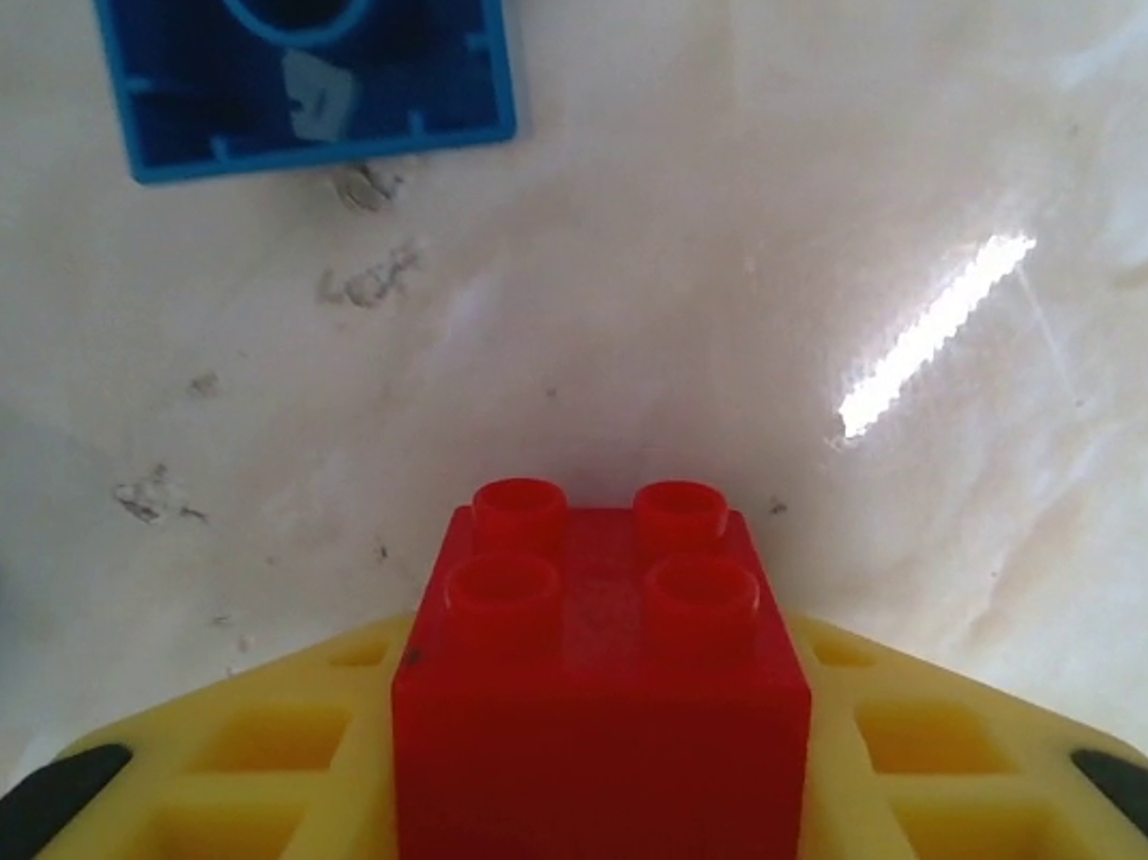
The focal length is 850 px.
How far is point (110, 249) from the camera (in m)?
0.093
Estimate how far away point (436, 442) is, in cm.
9.7
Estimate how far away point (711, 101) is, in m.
0.088
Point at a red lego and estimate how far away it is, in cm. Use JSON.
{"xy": [601, 693], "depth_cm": 6.1}
